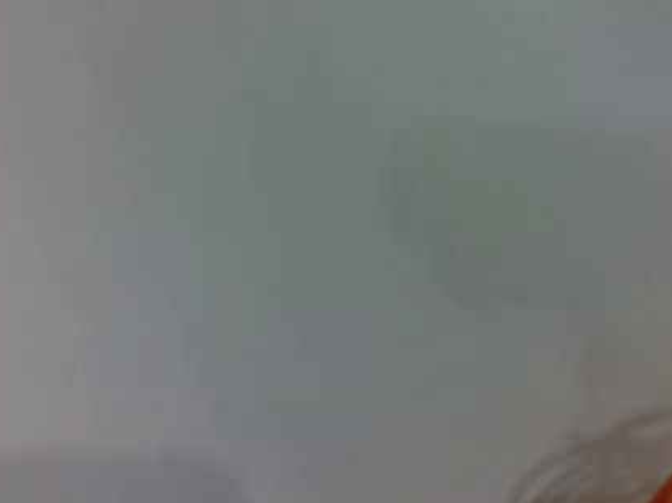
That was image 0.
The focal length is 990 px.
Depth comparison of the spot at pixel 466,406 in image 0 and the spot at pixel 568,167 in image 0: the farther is the spot at pixel 568,167 in image 0.
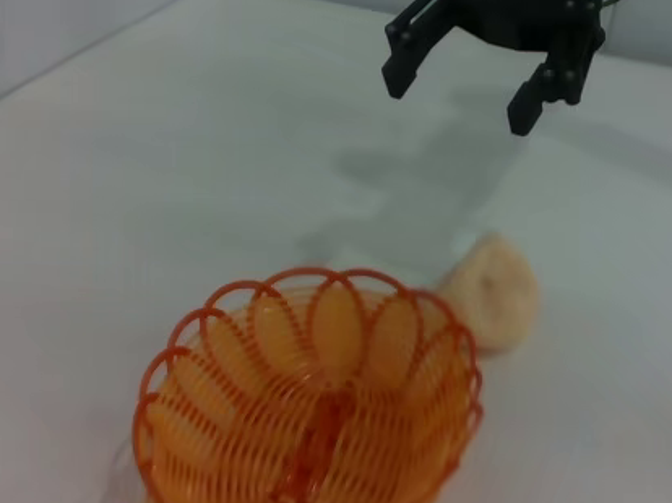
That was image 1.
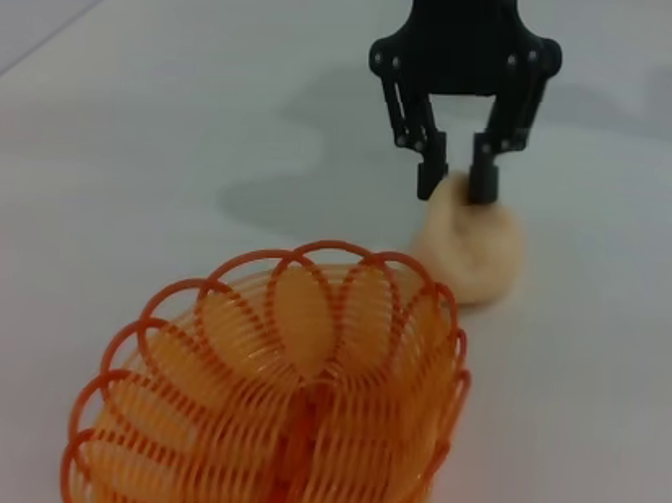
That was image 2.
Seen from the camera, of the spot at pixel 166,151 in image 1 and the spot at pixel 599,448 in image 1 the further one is the spot at pixel 166,151 in image 1.
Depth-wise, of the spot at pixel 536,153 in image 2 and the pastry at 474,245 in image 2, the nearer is the pastry at 474,245 in image 2.
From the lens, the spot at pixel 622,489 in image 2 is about 36 cm away.
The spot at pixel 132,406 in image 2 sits 38 cm from the camera.
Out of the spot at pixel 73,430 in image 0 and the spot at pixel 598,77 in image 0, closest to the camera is the spot at pixel 73,430 in image 0.
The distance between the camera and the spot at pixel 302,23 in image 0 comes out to 27 cm.
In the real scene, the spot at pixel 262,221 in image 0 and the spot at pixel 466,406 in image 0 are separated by 7 cm, point to point.
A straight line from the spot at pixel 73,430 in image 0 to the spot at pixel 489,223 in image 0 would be 11 cm long.
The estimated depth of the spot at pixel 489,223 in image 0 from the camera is 26 cm.
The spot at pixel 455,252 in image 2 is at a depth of 43 cm.
